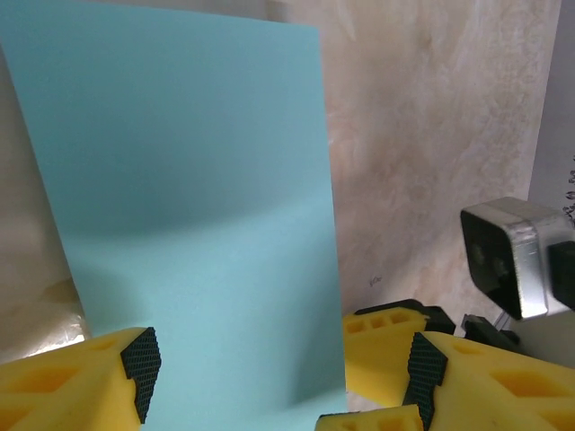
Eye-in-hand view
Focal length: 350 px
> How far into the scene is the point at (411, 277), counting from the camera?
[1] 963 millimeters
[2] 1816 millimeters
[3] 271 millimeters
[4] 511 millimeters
3
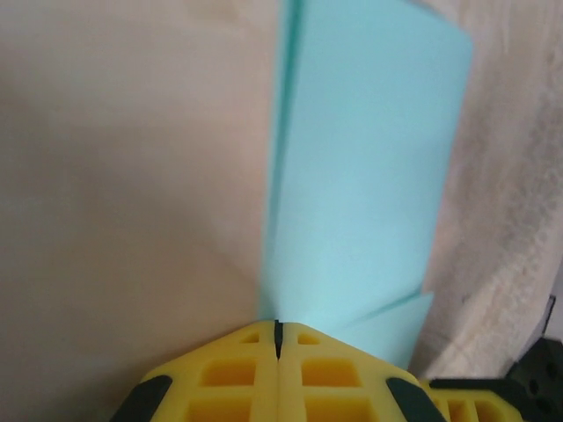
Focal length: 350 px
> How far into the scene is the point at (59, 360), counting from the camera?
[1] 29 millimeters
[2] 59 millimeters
2
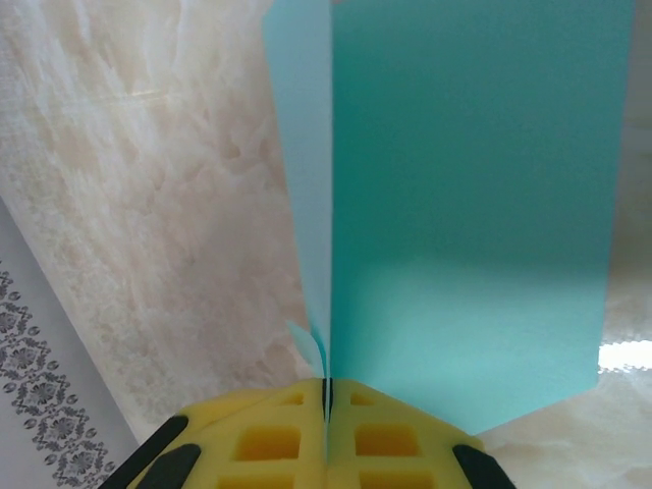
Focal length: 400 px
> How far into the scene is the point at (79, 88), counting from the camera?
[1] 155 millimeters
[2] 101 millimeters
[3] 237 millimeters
3
